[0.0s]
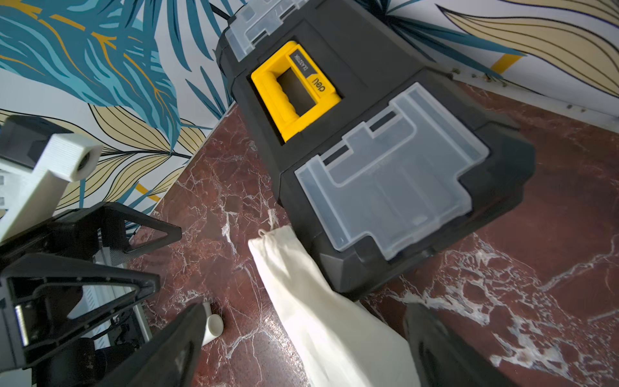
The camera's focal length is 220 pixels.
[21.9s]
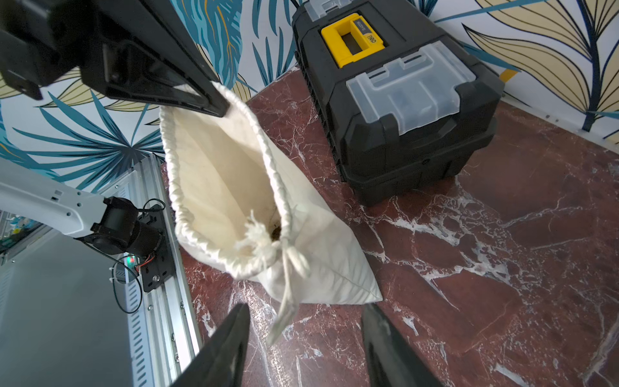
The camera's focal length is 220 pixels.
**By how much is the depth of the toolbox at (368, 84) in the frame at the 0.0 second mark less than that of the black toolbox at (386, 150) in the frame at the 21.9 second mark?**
6.7 cm

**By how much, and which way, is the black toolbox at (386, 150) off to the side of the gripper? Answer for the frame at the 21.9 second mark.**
Right by 10.0 cm

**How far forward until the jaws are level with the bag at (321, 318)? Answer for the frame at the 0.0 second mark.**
4.4 cm

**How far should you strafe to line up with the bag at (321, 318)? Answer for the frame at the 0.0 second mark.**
Right by 1.2 cm

